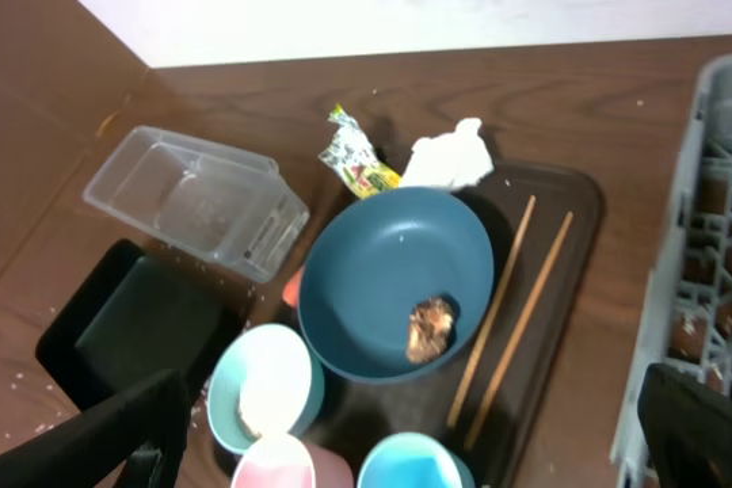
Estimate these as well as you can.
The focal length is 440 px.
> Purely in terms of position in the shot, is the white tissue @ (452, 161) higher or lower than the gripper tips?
higher
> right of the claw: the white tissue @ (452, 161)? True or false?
true
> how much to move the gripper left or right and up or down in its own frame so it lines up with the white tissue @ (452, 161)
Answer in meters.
right 0.037 meters, then down 0.052 meters
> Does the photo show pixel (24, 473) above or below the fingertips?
below
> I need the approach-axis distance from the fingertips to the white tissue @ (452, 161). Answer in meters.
0.414 meters
